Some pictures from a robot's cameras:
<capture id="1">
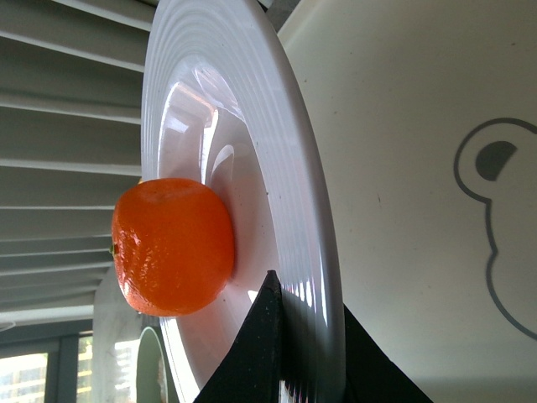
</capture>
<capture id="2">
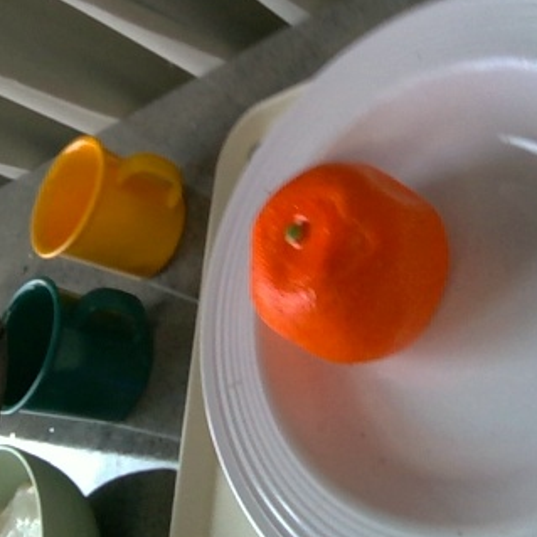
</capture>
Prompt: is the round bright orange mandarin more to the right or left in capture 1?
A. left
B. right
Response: A.

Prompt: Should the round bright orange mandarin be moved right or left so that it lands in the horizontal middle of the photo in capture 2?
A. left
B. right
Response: A.

